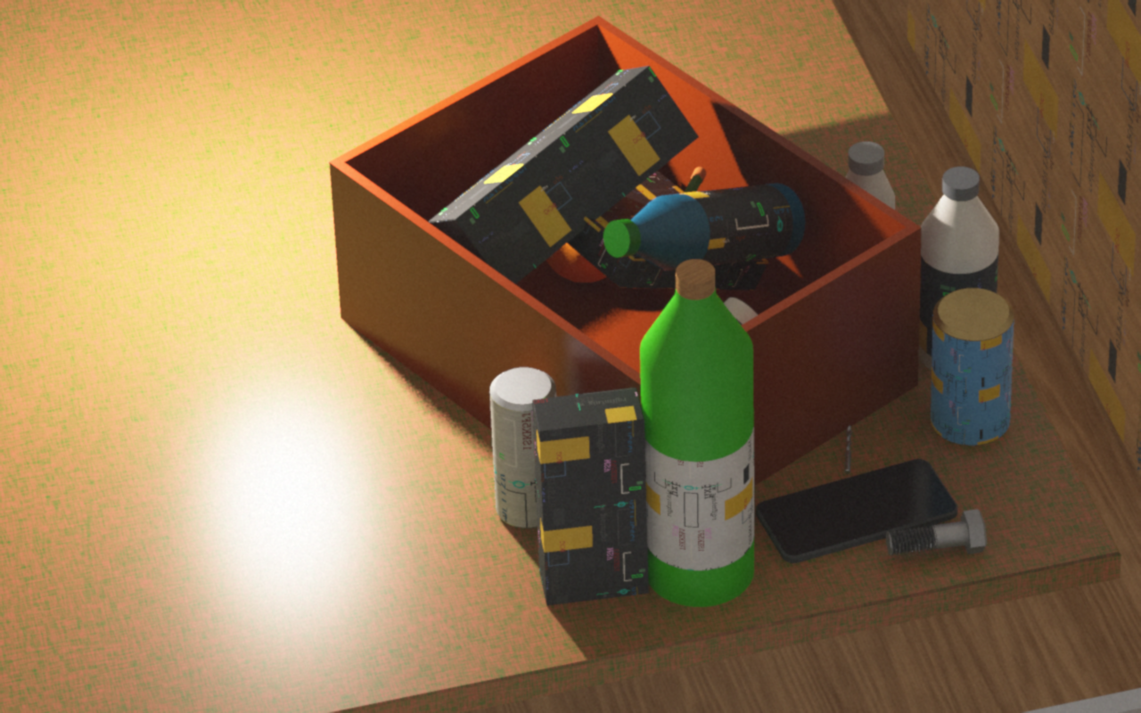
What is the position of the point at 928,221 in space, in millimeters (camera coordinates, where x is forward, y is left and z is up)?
(4194, -296, 112)

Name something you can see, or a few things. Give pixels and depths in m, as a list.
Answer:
- box (591, 495): 3.990 m
- can (972, 366): 4.132 m

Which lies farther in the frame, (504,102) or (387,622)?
(504,102)

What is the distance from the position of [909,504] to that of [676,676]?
3.925 feet

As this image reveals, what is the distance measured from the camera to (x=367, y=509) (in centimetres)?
415.4

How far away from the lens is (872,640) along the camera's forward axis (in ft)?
17.47

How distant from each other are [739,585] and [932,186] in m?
1.91

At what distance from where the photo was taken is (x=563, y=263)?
14.196 feet

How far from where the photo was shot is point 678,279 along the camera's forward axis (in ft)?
12.73

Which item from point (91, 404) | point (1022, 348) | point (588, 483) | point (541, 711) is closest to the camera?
point (588, 483)

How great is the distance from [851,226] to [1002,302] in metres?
0.15

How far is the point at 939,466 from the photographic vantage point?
4.17 meters

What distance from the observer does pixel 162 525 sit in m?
4.15

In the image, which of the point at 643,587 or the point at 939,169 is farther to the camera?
the point at 939,169

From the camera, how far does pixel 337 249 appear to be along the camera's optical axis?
14.078 feet

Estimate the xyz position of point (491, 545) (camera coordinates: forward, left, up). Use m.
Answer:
(4.116, 0.064, -0.154)

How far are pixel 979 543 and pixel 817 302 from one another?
0.767 ft

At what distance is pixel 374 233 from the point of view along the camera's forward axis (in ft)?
13.87
